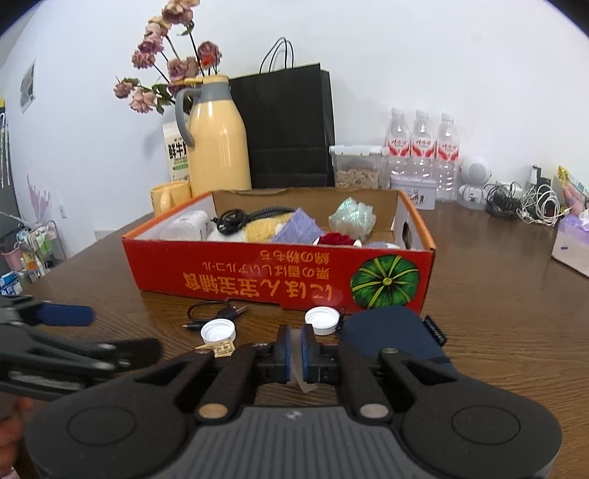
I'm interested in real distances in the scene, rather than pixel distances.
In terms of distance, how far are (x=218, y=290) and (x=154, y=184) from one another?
844mm

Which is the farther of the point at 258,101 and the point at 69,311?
the point at 258,101

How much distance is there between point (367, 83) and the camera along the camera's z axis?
56.2 cm

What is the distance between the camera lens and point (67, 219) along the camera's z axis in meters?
1.220

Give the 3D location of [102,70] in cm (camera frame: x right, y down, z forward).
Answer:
(-82.8, -83.6, 71.9)

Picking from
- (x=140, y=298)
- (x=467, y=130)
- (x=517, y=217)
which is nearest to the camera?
(x=140, y=298)

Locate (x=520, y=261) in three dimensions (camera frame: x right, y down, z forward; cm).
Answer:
(34.5, -0.6, 31.5)

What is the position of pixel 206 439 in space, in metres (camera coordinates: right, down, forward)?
(-0.018, 0.035, 0.045)

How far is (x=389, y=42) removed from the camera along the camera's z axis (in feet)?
1.592

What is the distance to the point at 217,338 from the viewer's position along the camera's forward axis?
0.710 feet

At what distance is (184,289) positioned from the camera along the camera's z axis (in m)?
0.283

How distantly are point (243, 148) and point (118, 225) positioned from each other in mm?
879

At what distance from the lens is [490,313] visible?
0.228 m

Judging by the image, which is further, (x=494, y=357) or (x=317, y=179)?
(x=317, y=179)

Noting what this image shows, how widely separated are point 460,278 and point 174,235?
358 mm

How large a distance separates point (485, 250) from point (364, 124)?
0.443 metres

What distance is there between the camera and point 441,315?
23.7cm

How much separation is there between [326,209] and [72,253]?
177.1 centimetres

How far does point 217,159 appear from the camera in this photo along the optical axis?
1.719ft

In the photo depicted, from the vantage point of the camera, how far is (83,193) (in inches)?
42.20

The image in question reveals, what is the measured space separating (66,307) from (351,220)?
1.144 feet

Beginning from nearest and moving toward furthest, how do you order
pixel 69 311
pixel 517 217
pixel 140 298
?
pixel 69 311 < pixel 140 298 < pixel 517 217

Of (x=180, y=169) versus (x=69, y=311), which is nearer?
(x=69, y=311)
